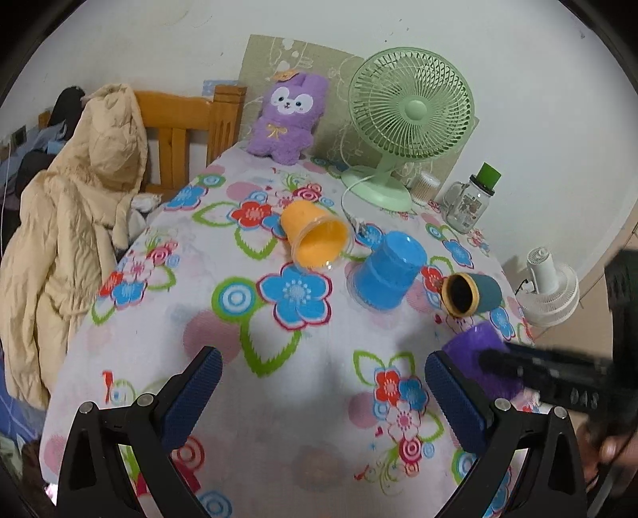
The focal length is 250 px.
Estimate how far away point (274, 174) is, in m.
0.44
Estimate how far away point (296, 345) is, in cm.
23.1
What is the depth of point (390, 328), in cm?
27.9
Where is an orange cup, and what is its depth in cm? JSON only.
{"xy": [318, 236], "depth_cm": 33.1}
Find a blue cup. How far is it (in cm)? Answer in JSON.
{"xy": [382, 281], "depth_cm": 25.9}
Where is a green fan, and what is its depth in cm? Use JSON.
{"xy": [410, 103], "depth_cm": 29.0}
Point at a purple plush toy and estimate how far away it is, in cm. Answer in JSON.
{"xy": [293, 105], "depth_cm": 41.1}
